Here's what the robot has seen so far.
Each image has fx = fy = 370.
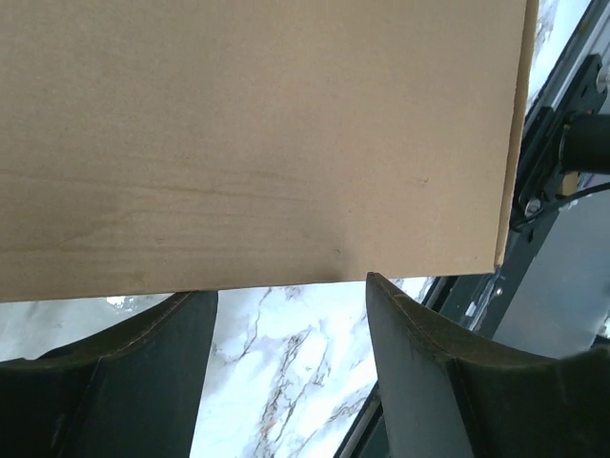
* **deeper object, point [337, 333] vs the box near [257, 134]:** point [337, 333]
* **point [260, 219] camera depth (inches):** 5
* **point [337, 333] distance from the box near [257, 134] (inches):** 8
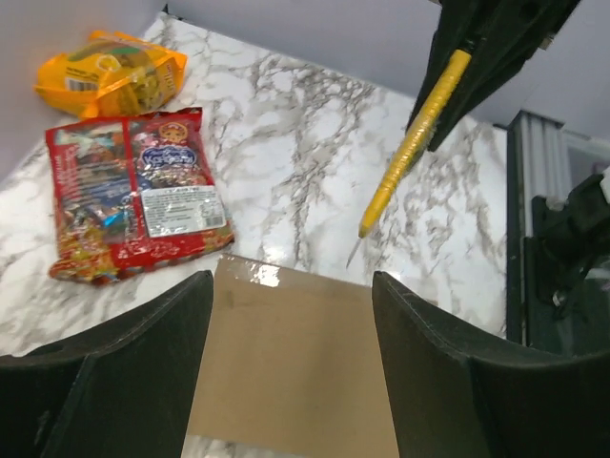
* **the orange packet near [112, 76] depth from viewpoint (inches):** 20
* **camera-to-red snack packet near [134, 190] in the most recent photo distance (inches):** 18
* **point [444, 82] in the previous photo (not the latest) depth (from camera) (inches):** 7
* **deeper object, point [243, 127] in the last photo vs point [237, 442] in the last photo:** point [243, 127] in the last photo
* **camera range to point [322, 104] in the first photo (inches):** 6
